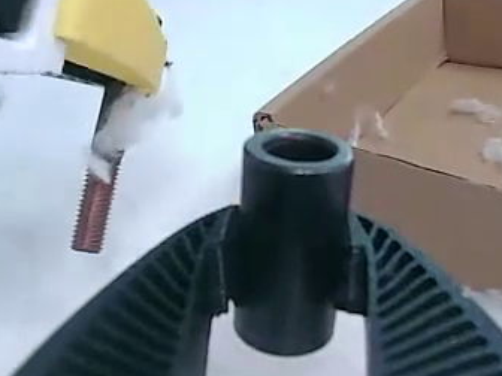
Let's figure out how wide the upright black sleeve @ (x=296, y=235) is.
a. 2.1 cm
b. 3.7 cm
a
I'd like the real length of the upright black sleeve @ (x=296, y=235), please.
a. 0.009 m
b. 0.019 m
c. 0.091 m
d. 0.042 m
d
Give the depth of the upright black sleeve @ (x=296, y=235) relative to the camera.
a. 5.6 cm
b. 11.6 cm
b
